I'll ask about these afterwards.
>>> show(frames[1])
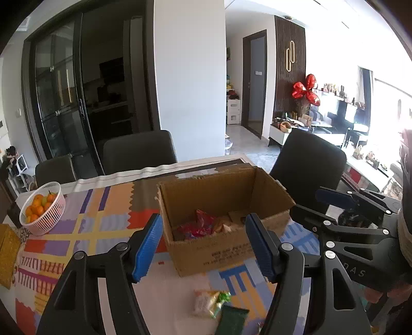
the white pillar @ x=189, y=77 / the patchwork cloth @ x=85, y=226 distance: 1233 millimetres
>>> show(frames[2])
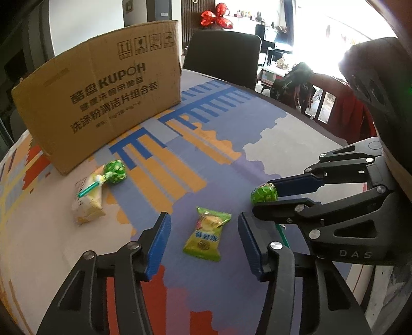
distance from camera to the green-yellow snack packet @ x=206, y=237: 116 millimetres
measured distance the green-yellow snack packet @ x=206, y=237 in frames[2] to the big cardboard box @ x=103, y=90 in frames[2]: 193 millimetres
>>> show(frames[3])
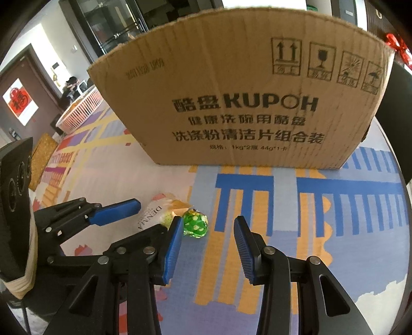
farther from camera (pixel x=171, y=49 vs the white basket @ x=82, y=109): the white basket @ x=82, y=109
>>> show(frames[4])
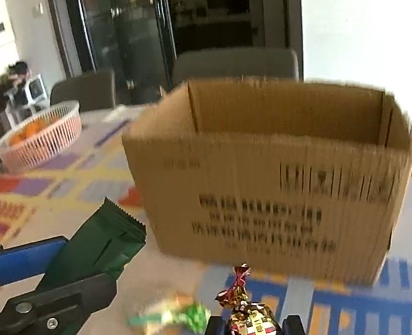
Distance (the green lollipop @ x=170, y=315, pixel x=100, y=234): 124 millimetres
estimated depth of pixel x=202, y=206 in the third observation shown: 160 millimetres
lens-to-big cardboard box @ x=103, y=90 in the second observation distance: 140 millimetres
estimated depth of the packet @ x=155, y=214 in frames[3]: 139 millimetres
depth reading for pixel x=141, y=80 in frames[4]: 1886 millimetres
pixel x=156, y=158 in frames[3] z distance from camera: 183 millimetres
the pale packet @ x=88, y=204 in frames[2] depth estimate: 115 millimetres
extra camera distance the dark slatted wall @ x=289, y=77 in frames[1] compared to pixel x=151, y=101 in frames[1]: 750 millimetres
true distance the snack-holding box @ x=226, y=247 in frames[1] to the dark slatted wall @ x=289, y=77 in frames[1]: 2696 millimetres
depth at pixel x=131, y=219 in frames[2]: 136 millimetres
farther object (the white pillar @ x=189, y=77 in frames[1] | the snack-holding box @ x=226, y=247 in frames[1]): the white pillar
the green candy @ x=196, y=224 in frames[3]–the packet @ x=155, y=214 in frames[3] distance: 40 millimetres
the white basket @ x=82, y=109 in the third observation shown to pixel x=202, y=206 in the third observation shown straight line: 570 millimetres
